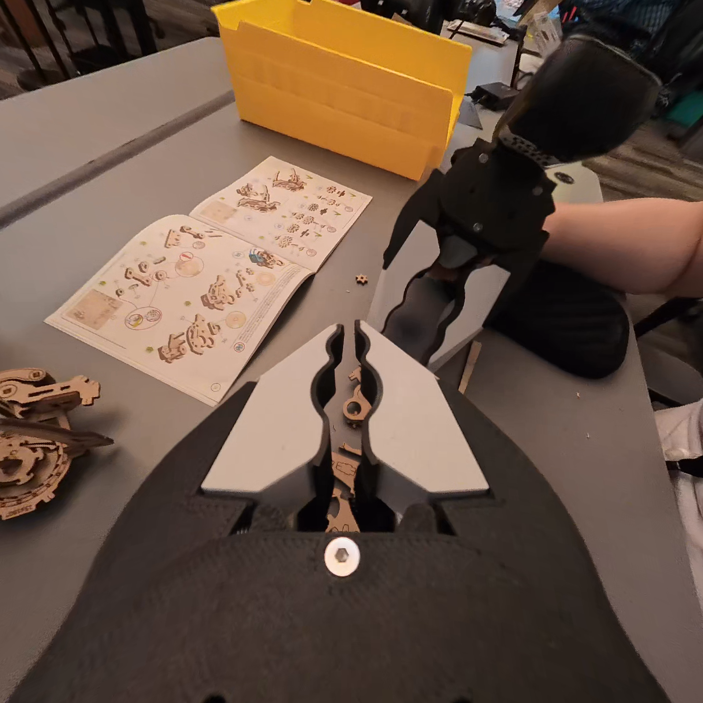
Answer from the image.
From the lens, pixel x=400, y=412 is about 8.4 cm away.
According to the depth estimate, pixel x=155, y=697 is 3.7 cm from the camera.
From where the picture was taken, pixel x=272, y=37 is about 32.1 cm away.
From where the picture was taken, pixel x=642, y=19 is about 117.3 cm away.
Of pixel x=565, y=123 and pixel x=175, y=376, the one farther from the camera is pixel x=175, y=376.
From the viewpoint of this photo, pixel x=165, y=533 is 5.7 cm away.
